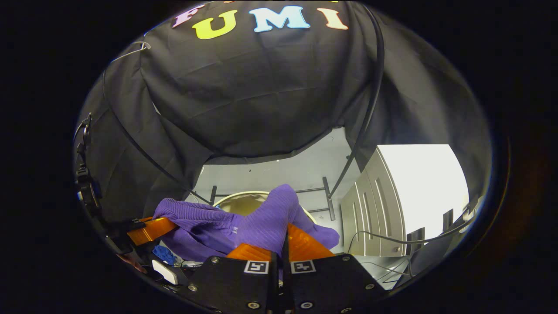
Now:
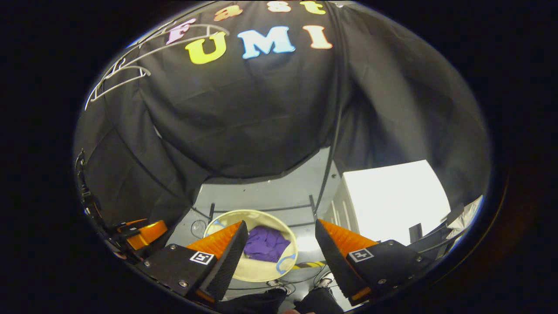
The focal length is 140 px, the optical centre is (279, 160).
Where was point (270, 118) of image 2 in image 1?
[282, 90]
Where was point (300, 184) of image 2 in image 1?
[312, 165]
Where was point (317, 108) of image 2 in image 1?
[333, 84]
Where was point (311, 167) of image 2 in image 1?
[324, 147]
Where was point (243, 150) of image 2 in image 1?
[251, 126]
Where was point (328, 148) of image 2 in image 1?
[341, 128]
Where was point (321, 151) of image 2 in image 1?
[334, 131]
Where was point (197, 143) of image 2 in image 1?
[199, 119]
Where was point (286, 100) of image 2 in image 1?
[300, 73]
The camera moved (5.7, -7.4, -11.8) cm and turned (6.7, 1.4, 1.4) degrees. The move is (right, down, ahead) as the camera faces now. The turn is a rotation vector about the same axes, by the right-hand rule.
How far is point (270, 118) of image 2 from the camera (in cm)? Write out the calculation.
Same point in image 1: (282, 90)
Lens distortion: too large to triangulate
Depth by eye ≈ 103.2 cm
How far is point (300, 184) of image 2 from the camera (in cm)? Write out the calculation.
Same point in image 1: (312, 165)
Lens distortion: small
With the camera's turn undone = (312, 165) rotated by (-6.7, -1.4, -1.4) degrees = (309, 181)
Disparity in x = 309 - 300 = 9 px, too small to triangulate
Depth by eye ≈ 116.4 cm
